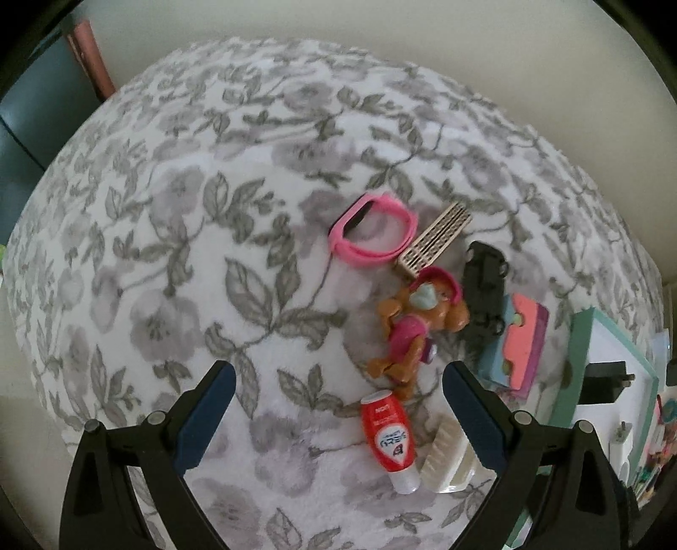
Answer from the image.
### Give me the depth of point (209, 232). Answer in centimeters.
18.7

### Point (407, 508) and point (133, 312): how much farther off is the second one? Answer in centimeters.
3.0

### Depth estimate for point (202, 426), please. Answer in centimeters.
7.3

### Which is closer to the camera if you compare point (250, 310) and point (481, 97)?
point (250, 310)

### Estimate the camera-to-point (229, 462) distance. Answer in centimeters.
14.2

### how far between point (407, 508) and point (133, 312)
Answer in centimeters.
26.4

